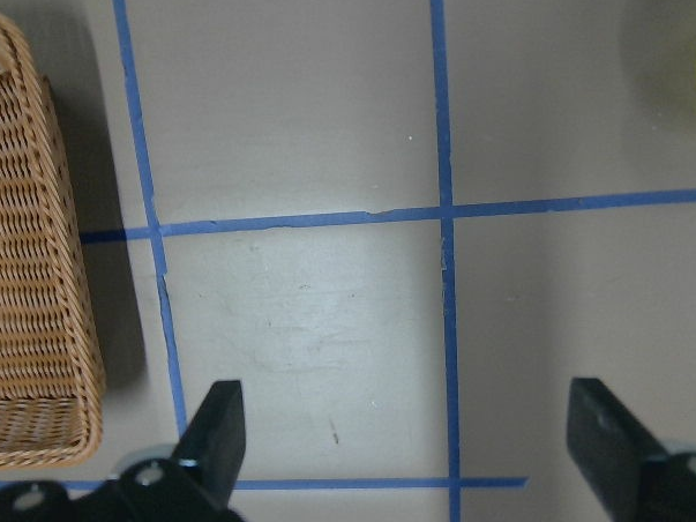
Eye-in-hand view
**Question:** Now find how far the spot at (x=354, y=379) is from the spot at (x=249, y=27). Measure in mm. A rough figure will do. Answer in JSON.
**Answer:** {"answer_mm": 289}

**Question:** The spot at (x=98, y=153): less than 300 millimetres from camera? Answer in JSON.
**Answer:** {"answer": false}

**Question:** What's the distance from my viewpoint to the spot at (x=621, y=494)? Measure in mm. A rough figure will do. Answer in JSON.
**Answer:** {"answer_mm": 111}

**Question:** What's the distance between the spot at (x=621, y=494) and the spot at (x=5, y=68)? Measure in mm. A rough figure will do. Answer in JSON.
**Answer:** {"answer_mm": 471}

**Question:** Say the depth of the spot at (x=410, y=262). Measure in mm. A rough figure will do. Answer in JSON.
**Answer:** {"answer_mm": 429}

